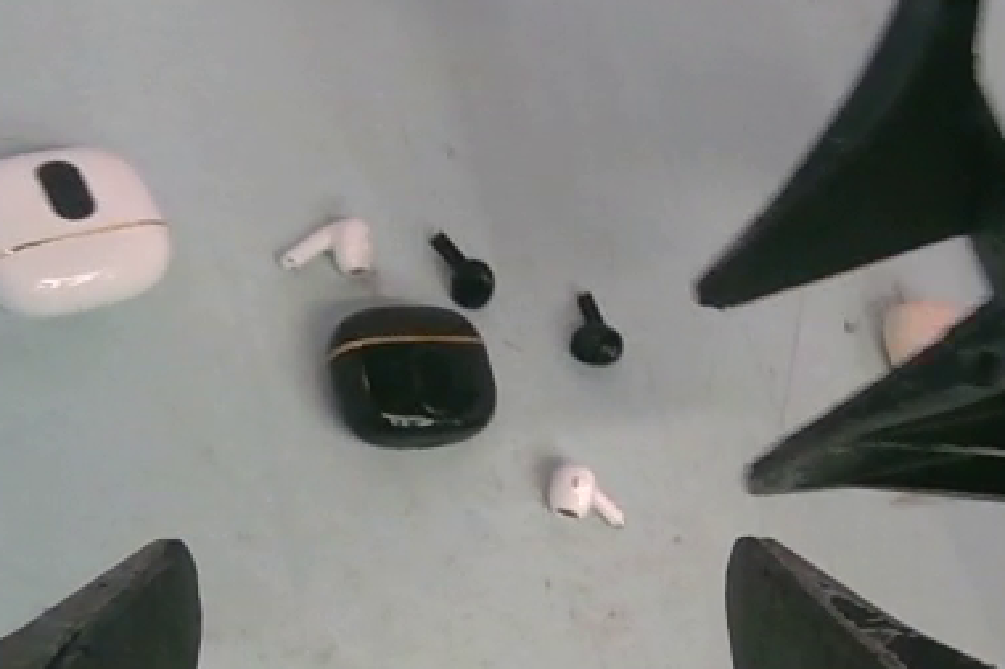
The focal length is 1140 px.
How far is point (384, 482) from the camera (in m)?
0.349
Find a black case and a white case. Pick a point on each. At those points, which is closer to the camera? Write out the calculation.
Black case: pixel (413, 374), depth ≈ 34.2 cm
White case: pixel (59, 231), depth ≈ 29.8 cm
Comparison: 29.8 < 34.2
Closer to the camera: white case
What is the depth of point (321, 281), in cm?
36.4
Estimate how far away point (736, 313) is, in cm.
46.6
